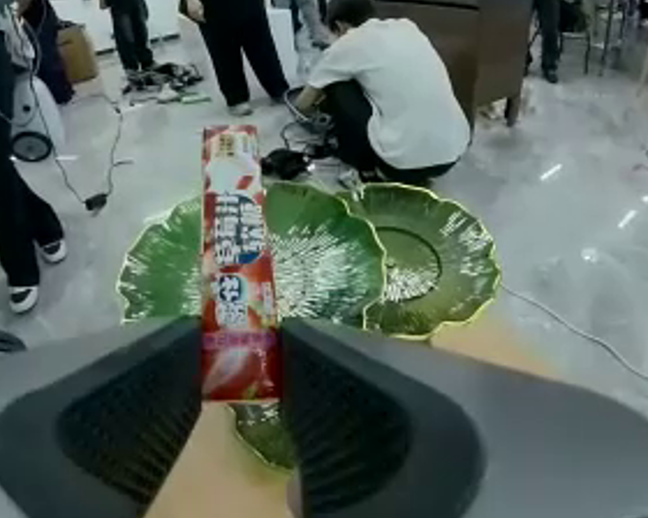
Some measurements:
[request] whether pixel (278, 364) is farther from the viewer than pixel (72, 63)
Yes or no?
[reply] No.
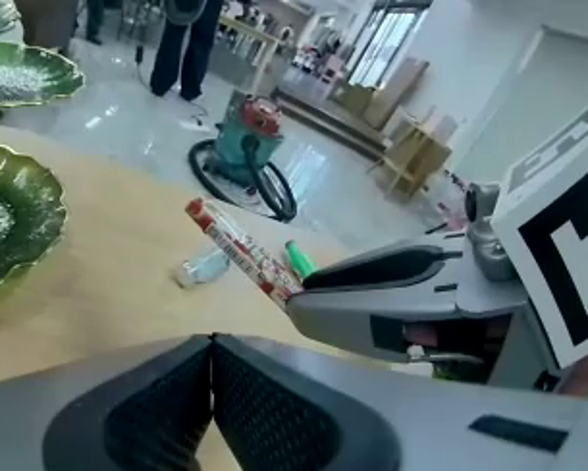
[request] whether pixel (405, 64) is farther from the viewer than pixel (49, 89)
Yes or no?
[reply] Yes.
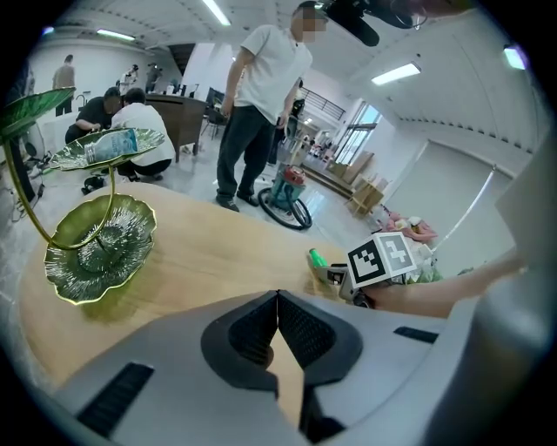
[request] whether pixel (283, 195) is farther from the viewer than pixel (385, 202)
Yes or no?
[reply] No.
